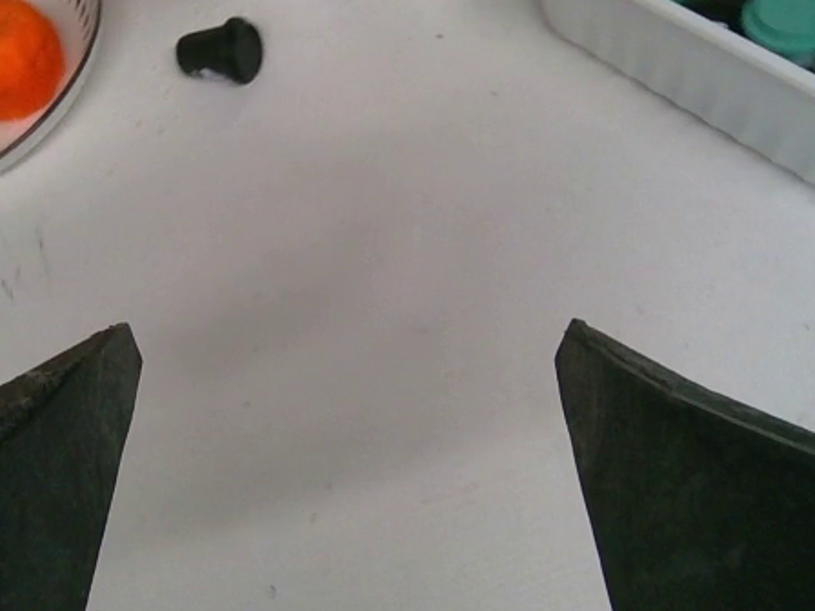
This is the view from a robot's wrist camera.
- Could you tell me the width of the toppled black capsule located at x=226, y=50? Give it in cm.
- About 2.8 centimetres.
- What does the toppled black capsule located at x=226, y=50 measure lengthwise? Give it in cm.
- About 4.6 centimetres.
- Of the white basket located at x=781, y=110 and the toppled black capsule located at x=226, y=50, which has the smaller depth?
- The white basket.
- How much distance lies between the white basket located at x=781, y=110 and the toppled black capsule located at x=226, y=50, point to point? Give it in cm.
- About 25.7 centimetres.
